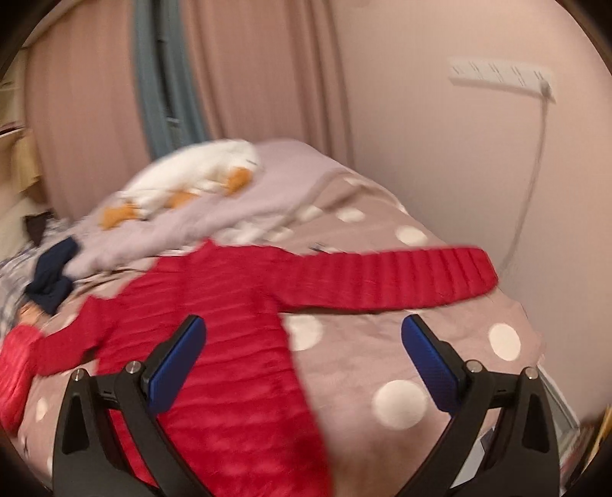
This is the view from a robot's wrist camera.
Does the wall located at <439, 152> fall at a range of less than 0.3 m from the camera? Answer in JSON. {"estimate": false}
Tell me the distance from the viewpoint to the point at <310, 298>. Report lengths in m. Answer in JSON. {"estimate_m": 0.385}
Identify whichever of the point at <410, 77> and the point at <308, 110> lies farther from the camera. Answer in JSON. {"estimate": "point at <308, 110>"}
